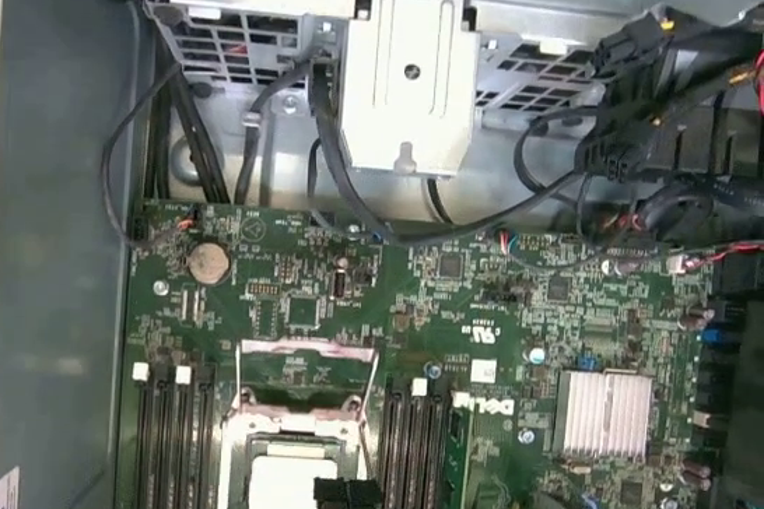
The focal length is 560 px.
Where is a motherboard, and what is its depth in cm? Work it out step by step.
Position in the image: (510, 396)
Endpoints: (122, 391), (692, 424)
Size in the image = √((692 − 122)² + (424 − 391)²) = 571 px
Physical size ≈ 30.5 cm
Distance from the camera = focal length × physical size / size in the image = 560 × 30.5 / 571 = 29.9 cm
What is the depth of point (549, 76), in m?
0.241
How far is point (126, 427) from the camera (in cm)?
28.4
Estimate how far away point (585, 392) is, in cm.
28.4
